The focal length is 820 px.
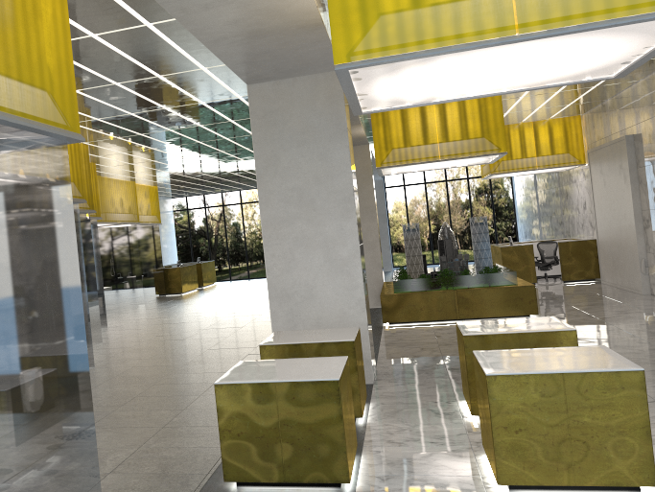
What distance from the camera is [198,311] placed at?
32.2 meters

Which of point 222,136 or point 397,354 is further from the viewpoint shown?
point 222,136

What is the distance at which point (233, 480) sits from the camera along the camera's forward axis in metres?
8.73

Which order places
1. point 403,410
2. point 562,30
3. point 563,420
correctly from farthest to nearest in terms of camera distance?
point 403,410, point 563,420, point 562,30

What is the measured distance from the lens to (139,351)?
20.8 meters

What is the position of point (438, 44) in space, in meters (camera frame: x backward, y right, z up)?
(-7.88, 0.94, 1.80)

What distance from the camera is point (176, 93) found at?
1739cm

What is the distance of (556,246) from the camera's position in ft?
113

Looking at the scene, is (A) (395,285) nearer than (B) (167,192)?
Yes

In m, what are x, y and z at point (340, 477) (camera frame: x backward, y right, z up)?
(-8.64, 0.10, -2.33)

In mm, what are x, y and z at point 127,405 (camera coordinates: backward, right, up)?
(-13671, -3341, -2734)

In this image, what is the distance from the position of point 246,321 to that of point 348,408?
689 inches

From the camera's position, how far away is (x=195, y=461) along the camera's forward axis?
32.6ft

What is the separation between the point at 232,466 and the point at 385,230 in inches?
1667

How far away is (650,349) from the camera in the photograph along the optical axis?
16.8 meters

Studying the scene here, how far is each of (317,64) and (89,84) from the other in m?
4.47

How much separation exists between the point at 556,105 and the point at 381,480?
21.9m

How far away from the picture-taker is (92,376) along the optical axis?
17.0 metres

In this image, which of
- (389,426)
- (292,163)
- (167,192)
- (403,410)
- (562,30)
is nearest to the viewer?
(562,30)

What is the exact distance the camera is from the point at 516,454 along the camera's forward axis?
27.9 ft

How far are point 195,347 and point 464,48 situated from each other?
47.4 feet

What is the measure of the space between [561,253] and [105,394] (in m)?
21.6

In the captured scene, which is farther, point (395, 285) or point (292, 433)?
point (395, 285)
